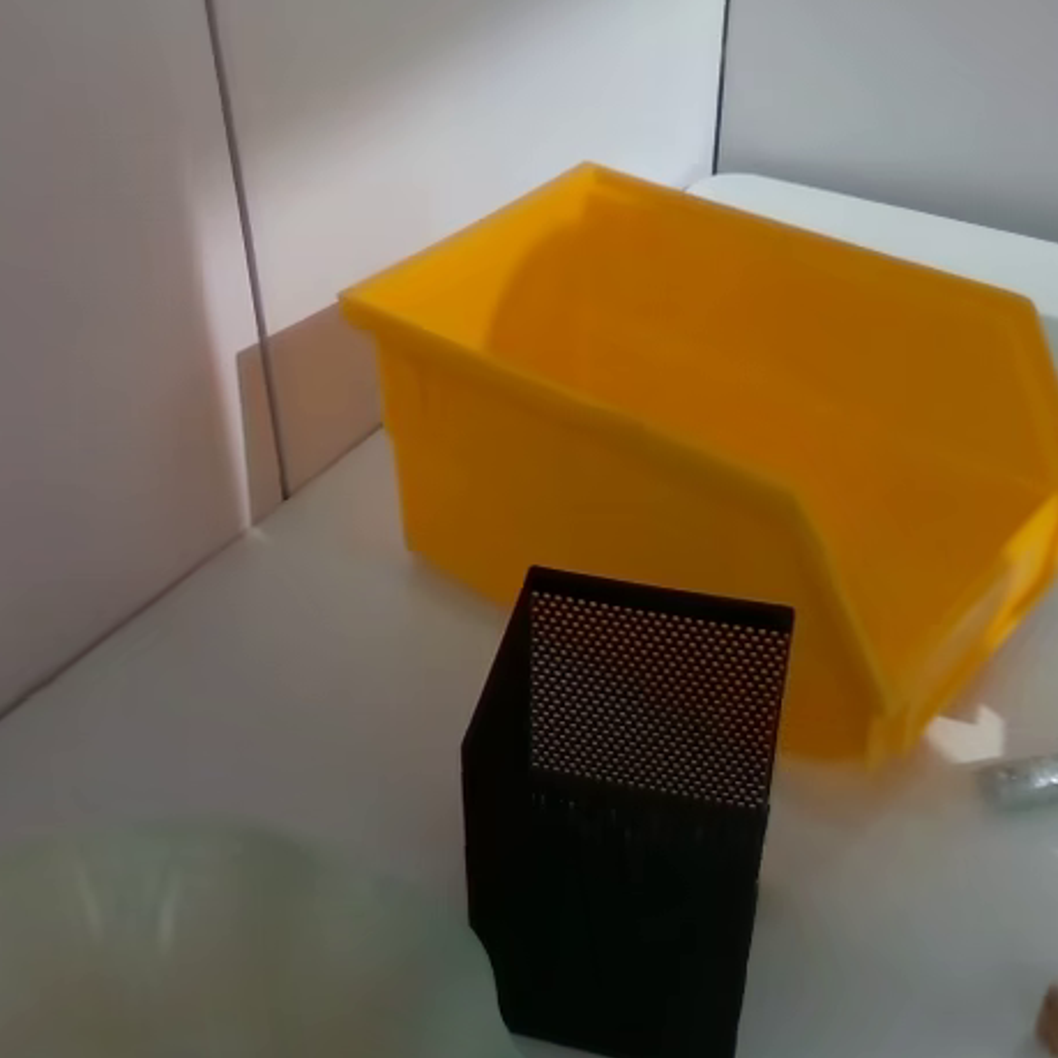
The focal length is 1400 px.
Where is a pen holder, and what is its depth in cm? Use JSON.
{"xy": [625, 826], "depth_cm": 32.5}
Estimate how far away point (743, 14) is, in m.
0.790
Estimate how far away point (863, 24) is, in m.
0.756
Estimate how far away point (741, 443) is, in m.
0.538
